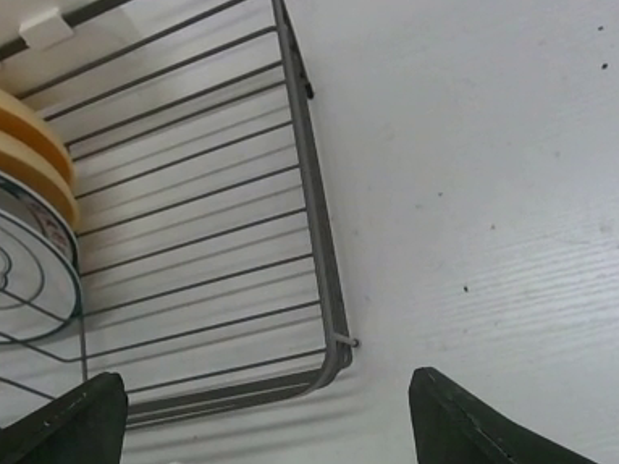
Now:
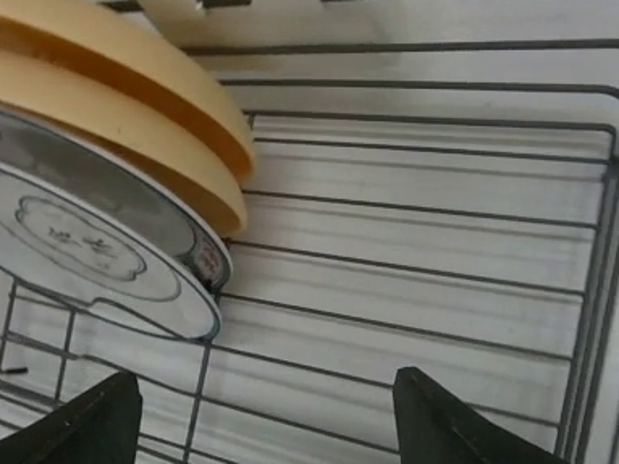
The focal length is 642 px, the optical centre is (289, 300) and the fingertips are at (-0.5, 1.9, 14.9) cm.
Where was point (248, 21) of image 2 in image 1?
[30, 63]
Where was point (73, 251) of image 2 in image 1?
out of view
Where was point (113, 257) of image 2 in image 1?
out of view
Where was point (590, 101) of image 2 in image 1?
[262, 43]
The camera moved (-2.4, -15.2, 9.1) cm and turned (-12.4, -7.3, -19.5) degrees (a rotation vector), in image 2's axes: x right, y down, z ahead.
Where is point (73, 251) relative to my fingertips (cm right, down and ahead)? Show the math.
Same point in image 1: out of view, so can't triangulate
Estimated depth ≈ 34.7 cm
Right of the camera = (x - centre x) * depth / focal length = (73 - 289) * 34.7 / 642 = -11.7 cm
Down from the camera = (y - centre y) * depth / focal length = (251 - 300) * 34.7 / 642 = -2.6 cm
From the fingertips = (right, down, depth) - fingertips = (-11.7, -2.6, 34.7) - (-0.5, 1.9, 14.9) = (-11.2, -4.5, 19.8) cm
Is that point where the fingertips would close? no
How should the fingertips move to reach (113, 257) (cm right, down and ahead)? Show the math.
Same point in image 1: out of view, so can't triangulate
Estimated depth ≈ 33.2 cm
Right of the camera = (x - centre x) * depth / focal length = (113 - 289) * 33.2 / 642 = -9.1 cm
Down from the camera = (y - centre y) * depth / focal length = (257 - 300) * 33.2 / 642 = -2.2 cm
From the fingertips = (right, down, depth) - fingertips = (-9.1, -2.2, 33.2) - (-0.5, 1.9, 14.9) = (-8.6, -4.1, 18.3) cm
Is that point where the fingertips would close? no
